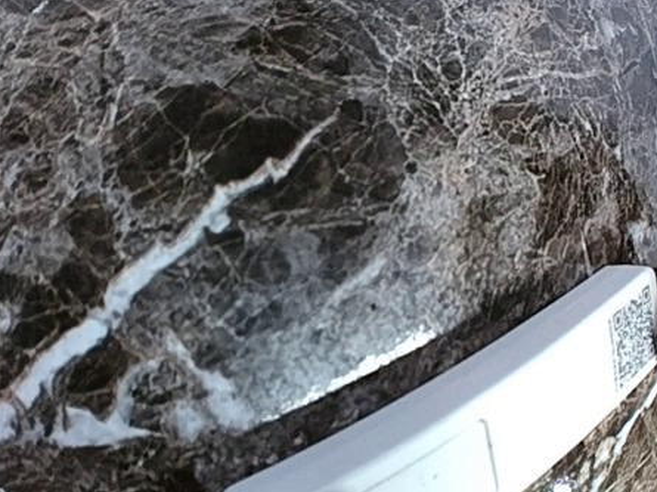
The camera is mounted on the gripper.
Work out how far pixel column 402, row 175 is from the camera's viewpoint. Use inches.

4.9 inches

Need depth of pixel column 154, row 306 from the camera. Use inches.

3.8 inches

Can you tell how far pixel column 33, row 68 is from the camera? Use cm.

8.7 centimetres

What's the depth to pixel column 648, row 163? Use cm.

18.0 centimetres

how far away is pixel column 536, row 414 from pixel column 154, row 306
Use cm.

9.4 centimetres

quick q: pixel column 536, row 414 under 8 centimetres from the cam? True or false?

false

